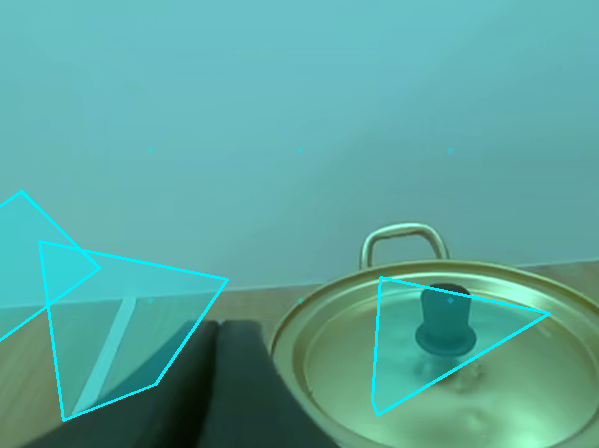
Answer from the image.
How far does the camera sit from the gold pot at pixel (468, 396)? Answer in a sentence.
The camera is 263 millimeters from the gold pot at pixel (468, 396).
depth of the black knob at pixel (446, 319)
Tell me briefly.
283 millimeters or so.
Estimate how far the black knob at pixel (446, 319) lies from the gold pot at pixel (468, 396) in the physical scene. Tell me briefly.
Close to 35 millimeters.
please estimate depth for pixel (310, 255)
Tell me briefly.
Somewhere near 507 millimeters.
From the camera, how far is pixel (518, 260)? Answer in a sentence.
Its depth is about 510 millimeters.
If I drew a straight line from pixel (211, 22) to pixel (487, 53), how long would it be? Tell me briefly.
Best guess: 198 millimeters.
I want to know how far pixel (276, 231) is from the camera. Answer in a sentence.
I'd say 498 millimeters.
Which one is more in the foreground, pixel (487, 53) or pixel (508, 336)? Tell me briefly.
Going with pixel (508, 336).
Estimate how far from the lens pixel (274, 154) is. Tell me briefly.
471 millimeters, roughly.
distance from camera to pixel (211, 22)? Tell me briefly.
Depth: 429 millimeters.
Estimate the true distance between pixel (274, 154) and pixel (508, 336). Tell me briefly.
Straight line: 234 millimeters.
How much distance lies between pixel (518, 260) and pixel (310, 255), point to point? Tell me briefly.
Best guess: 169 millimeters.
